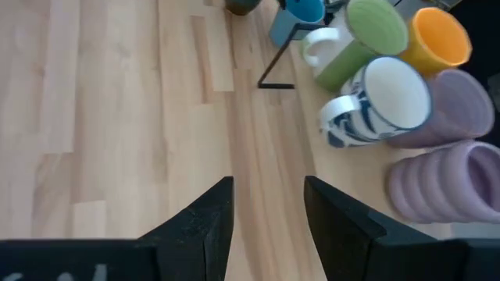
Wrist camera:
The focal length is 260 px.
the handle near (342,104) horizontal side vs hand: right
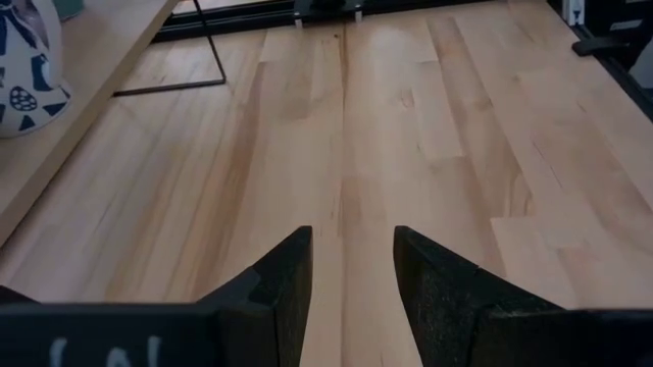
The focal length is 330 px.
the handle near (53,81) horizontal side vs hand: left
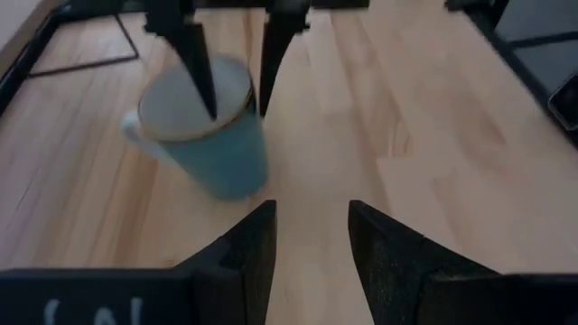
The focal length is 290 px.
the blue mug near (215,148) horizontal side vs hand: left
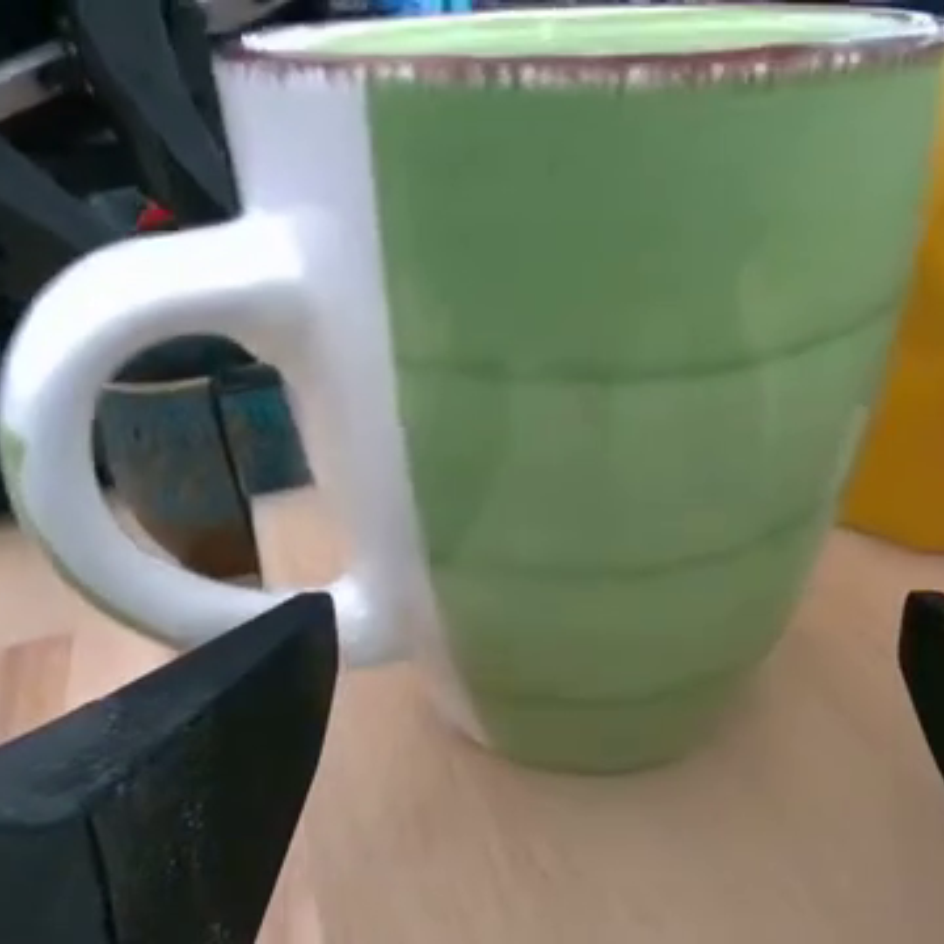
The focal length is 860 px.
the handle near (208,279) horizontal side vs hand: left
